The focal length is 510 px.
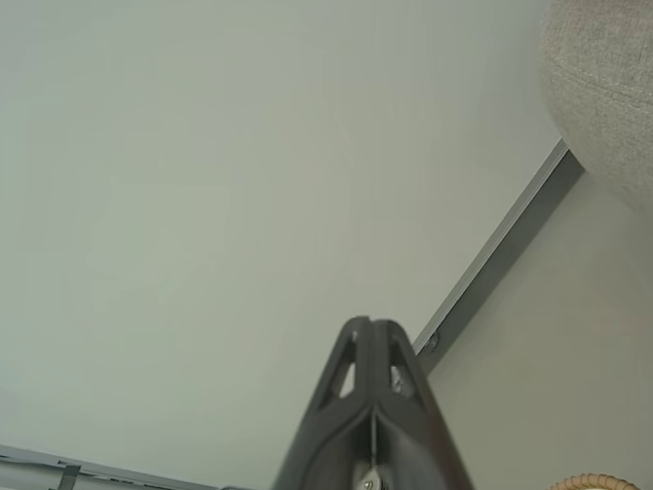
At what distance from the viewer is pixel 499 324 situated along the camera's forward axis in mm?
737

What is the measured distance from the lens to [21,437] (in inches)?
30.24

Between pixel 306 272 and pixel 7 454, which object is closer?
pixel 306 272

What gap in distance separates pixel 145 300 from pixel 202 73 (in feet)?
1.011

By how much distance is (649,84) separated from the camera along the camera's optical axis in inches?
9.17

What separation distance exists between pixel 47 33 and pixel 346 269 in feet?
1.424

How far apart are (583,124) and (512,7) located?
1.119ft

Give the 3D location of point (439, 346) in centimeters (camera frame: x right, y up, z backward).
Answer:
(19.5, -17.6, -84.8)

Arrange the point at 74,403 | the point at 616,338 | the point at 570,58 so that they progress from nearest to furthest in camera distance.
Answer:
the point at 570,58, the point at 616,338, the point at 74,403

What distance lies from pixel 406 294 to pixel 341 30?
365mm

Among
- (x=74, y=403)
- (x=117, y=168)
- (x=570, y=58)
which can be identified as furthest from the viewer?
(x=74, y=403)

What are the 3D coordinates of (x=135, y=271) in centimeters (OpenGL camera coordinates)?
(-25.0, -3.7, -67.3)

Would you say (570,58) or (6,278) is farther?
(6,278)

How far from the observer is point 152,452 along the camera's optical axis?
0.820 m

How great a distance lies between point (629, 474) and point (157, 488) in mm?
734

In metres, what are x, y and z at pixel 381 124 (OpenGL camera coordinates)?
(0.067, 0.144, -0.624)

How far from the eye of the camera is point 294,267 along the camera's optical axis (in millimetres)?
699

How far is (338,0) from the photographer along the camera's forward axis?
0.559 meters

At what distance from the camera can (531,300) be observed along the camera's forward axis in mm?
696

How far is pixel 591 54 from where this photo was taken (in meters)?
0.278

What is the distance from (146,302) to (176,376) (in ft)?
0.449

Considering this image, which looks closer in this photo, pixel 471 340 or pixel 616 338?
pixel 616 338

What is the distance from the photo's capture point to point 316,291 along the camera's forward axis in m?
0.721
